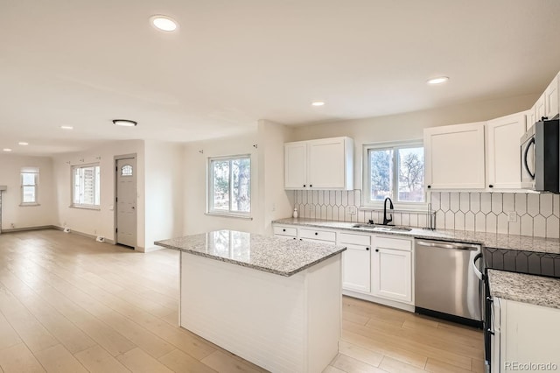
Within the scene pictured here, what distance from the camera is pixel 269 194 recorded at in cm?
418

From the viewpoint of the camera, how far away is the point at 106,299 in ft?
11.6

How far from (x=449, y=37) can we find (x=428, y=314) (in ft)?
8.99

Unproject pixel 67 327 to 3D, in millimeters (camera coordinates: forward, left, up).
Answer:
(2820, 2154, -1426)

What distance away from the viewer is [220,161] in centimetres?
616

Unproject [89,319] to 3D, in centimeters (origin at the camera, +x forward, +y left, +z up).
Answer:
(299, 205, -143)

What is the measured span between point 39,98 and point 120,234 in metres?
4.21

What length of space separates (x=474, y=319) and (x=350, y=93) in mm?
2623

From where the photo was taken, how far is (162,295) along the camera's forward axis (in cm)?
366

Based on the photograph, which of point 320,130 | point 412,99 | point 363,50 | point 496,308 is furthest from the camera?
point 320,130

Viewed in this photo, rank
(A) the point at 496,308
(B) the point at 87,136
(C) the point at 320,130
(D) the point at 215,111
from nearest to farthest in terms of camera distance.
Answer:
(A) the point at 496,308 → (D) the point at 215,111 → (C) the point at 320,130 → (B) the point at 87,136

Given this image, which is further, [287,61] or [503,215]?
[503,215]

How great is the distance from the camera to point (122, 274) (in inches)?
176

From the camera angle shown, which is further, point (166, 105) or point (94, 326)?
point (166, 105)

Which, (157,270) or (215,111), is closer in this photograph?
(215,111)

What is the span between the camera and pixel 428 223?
3.58 metres

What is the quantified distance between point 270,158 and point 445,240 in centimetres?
248

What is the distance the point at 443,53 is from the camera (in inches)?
81.9

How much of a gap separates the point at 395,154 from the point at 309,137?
1358 mm

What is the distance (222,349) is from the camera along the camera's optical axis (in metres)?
2.46

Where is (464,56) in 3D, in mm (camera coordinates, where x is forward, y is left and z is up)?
(2115, -1402, 989)

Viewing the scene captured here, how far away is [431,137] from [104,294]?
4.58m

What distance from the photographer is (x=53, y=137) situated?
5.66 m
